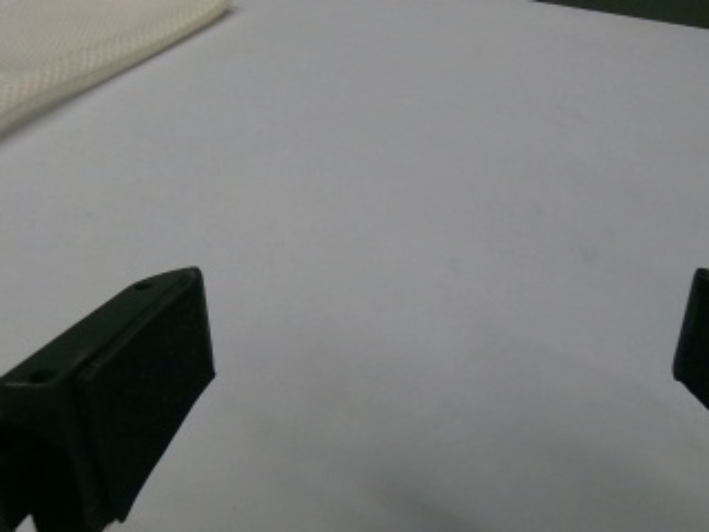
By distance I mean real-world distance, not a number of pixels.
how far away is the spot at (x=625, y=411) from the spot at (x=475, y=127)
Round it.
16 cm
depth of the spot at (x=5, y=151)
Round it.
24 cm
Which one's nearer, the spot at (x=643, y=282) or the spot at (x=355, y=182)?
the spot at (x=643, y=282)
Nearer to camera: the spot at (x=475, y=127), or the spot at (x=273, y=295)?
the spot at (x=273, y=295)
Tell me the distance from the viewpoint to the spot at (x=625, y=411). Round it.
15 cm
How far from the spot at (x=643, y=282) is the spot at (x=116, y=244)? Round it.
21 cm
